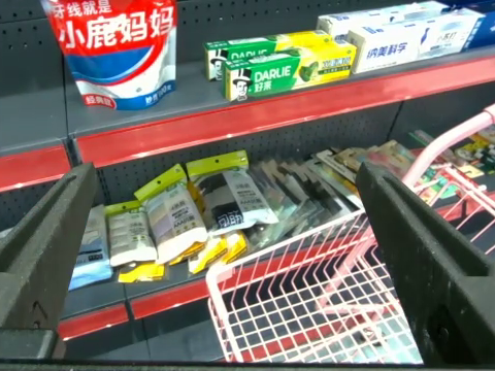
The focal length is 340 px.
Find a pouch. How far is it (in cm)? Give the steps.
Location: (118, 52)
Endpoints: (64, 55), (175, 55)
Size in pixels = 175 - 64 = 111 px
True size ≈ 13.6 cm
Depth = focal length × true size / size in pixels = 340 × 13.6 / 111 = 41.7 cm
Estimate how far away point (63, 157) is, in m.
0.406
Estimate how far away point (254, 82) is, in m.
0.447
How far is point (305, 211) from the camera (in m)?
0.847
